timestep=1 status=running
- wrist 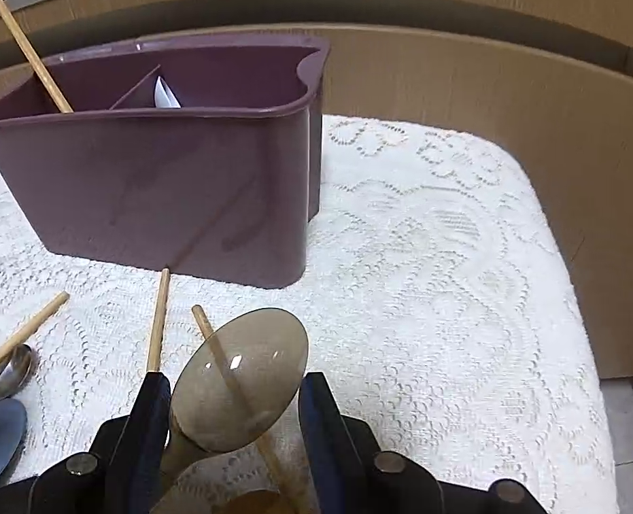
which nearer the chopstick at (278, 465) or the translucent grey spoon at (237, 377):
the translucent grey spoon
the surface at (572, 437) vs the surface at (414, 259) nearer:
the surface at (572, 437)
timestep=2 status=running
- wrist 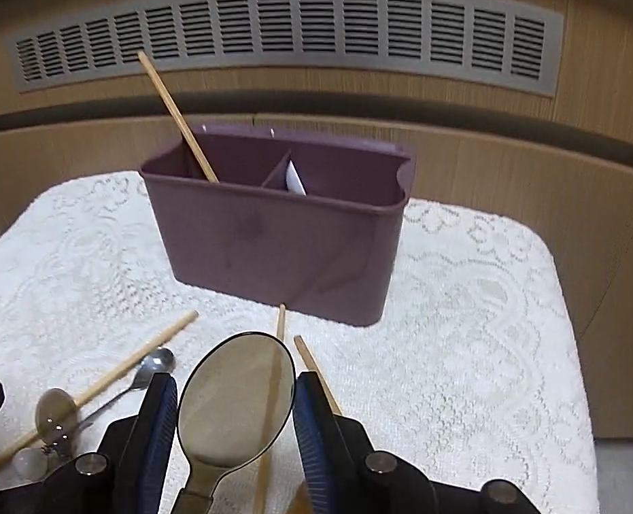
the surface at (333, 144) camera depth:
12.0 inches
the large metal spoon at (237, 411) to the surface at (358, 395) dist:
6.1 inches
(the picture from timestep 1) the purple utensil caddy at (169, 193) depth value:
7.1 inches
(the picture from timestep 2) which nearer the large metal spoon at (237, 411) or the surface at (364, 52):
the large metal spoon at (237, 411)
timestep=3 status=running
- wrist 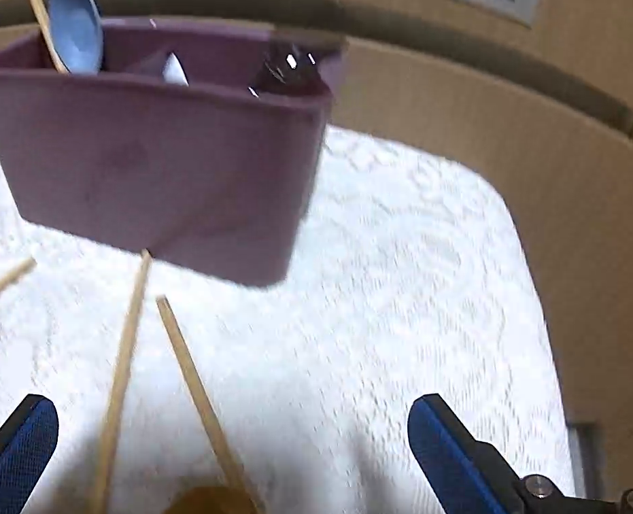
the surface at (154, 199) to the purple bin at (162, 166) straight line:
0.8 inches
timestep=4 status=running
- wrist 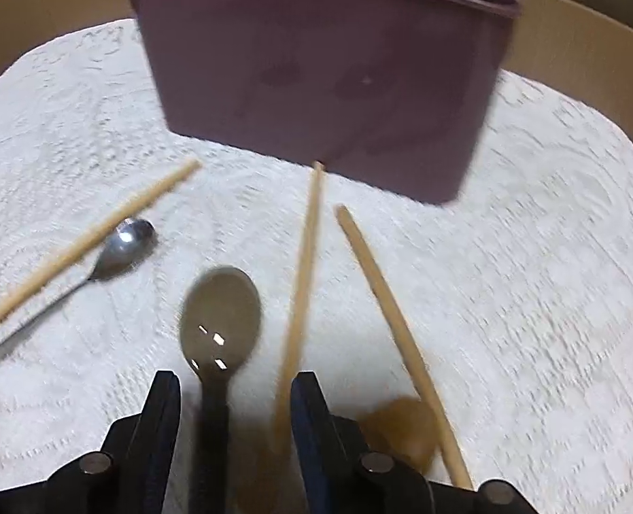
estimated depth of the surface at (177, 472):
4.7 inches
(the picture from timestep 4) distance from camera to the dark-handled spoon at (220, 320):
6.1 inches
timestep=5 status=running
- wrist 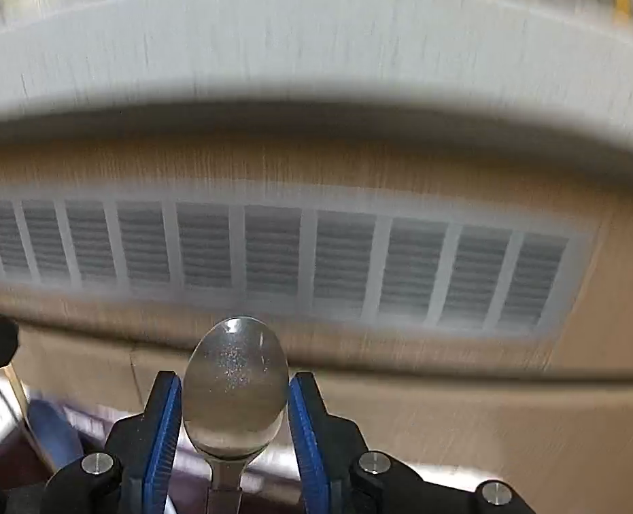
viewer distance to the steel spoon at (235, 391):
4.5 inches
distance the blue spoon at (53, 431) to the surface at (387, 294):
8.0 inches
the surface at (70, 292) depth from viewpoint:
9.8 inches
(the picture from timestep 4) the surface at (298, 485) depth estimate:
4.8 inches
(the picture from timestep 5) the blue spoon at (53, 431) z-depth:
7.2 inches
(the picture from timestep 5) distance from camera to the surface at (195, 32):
5.9 inches
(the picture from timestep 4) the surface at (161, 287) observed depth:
6.5 inches
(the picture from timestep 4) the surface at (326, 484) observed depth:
2.9 inches
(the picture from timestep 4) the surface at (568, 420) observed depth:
5.4 inches
